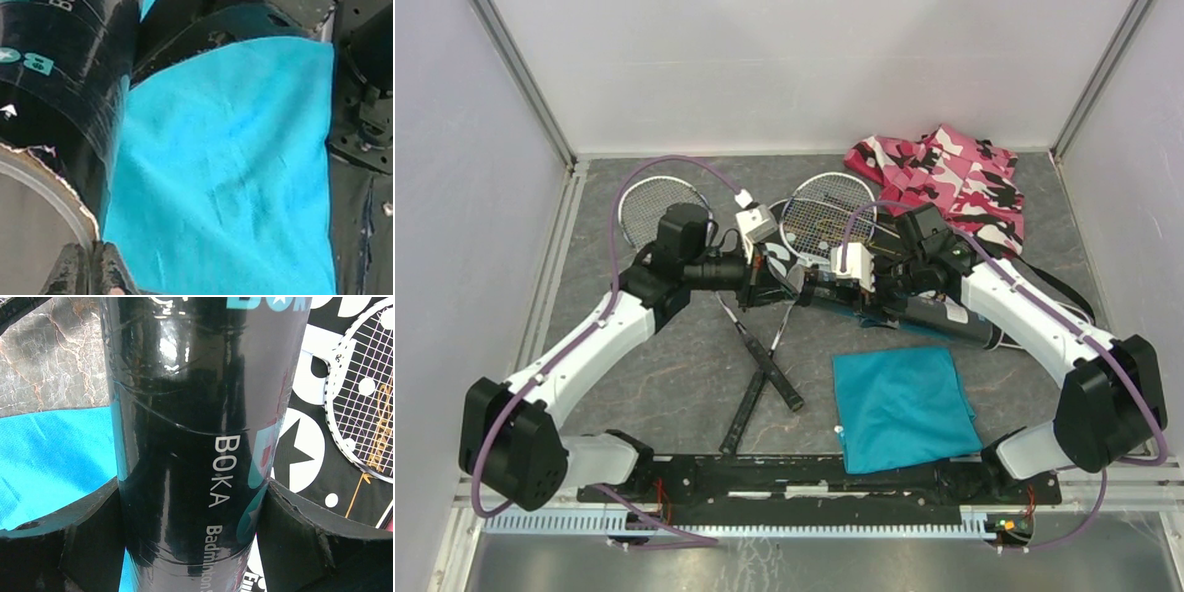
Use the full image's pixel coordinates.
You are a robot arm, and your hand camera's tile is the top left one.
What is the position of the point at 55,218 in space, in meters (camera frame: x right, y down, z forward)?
(-0.034, 0.017, 0.140)

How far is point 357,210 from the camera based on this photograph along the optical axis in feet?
1.612

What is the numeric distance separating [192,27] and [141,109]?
18.9 centimetres

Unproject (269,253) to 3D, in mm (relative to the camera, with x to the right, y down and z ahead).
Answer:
(46, 70, 407)

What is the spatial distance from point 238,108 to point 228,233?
9.8 cm

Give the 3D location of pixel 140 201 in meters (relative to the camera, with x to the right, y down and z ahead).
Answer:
(-0.037, 0.035, 0.382)

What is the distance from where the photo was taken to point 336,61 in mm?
525

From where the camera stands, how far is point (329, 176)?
0.486 m

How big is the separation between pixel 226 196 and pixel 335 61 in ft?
0.585

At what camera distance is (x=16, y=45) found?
16.1cm

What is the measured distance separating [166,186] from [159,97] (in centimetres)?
6.4

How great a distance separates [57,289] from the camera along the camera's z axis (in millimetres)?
105

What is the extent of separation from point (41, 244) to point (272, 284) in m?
0.264

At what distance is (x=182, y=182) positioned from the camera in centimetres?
40.0

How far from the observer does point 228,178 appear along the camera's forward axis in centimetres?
42.0

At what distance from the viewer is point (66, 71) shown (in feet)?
0.530

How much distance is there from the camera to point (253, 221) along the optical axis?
41.2 cm

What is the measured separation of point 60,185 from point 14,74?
1.40 inches
